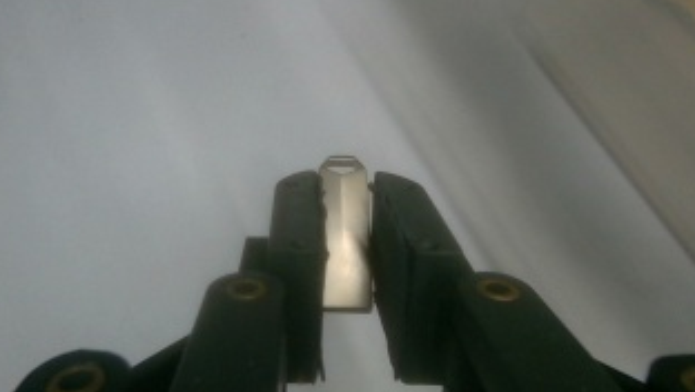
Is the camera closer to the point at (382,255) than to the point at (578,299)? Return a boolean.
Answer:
true
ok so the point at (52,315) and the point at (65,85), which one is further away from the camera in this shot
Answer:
point at (65,85)
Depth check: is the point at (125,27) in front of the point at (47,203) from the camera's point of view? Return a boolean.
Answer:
false
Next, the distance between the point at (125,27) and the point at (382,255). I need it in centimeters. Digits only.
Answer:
13.6
